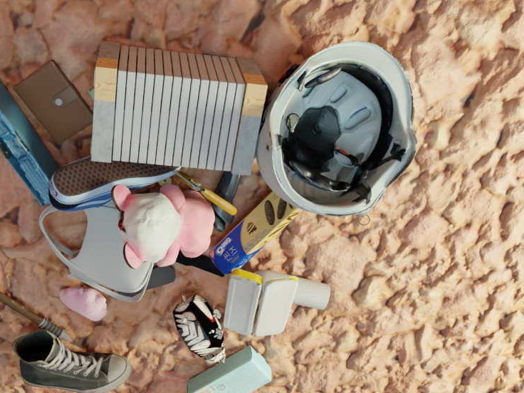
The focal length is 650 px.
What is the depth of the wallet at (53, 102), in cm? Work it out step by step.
Edge pixels: (32, 72), (78, 132)
True size ~ 12.6 cm
Size in the image = sqrt((78 - 32)**2 + (132 - 72)**2) = 76 px
Distance = focal length * true size / size in the image = 650 * 12.6 / 76 = 107.8 cm
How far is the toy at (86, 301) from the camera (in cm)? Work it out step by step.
Edge pixels: (60, 290), (106, 314)
True size ~ 10.1 cm
Size in the image = sqrt((106 - 60)**2 + (314 - 290)**2) = 52 px
Distance = focal length * true size / size in the image = 650 * 10.1 / 52 = 126.2 cm
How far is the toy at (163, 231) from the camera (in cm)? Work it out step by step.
Edge pixels: (119, 226), (213, 226)
True size ~ 15.8 cm
Size in the image = 213 - 119 = 94 px
Distance = focal length * true size / size in the image = 650 * 15.8 / 94 = 109.3 cm
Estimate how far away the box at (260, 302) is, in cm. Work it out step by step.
Edge pixels: (226, 302), (292, 302)
True size ~ 12.8 cm
Size in the image = 292 - 226 = 66 px
Distance = focal length * true size / size in the image = 650 * 12.8 / 66 = 126.1 cm
